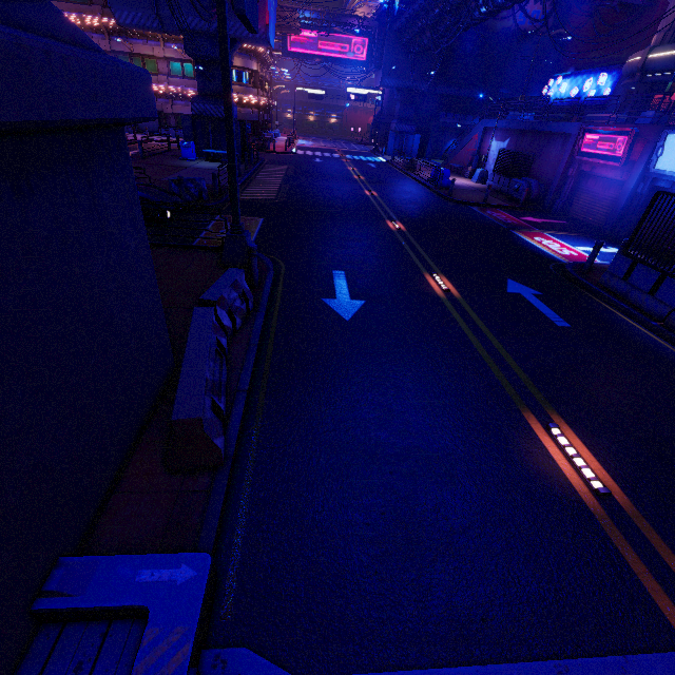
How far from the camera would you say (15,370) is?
2.43m

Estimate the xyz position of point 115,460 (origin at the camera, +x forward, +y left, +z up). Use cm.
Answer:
(384, 253, -140)

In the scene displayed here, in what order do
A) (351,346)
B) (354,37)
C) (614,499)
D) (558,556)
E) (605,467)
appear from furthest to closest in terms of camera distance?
(354,37) → (351,346) → (605,467) → (614,499) → (558,556)

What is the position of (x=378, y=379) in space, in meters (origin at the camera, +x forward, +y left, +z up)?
(6.12, -0.74, -0.76)

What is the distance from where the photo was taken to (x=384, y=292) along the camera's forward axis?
9.22 m

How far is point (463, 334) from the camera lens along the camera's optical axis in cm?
772

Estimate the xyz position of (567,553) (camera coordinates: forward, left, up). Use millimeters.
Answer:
(3848, -2627, -2459)

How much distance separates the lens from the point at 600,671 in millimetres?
2953

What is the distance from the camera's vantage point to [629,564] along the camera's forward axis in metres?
3.80

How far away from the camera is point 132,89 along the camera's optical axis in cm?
335

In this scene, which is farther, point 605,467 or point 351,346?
point 351,346

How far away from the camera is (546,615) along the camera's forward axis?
10.9 ft

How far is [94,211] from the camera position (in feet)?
10.7

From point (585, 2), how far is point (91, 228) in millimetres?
45921

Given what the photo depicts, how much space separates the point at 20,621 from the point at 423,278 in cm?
1004

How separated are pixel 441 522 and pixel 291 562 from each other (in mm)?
1788

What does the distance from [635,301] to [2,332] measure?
13.1 m

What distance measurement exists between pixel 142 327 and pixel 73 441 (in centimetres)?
168

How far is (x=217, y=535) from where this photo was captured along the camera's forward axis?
3.58 m

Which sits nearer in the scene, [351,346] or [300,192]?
[351,346]

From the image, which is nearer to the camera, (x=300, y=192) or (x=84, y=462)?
(x=84, y=462)

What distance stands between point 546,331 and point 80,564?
30.5ft

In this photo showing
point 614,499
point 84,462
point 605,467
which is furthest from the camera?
point 605,467
